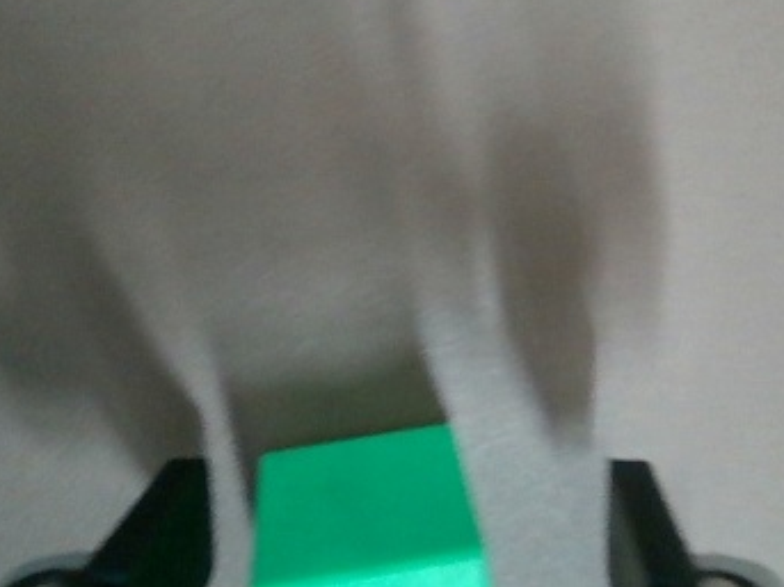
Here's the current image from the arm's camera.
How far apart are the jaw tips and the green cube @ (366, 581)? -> 1.6 in
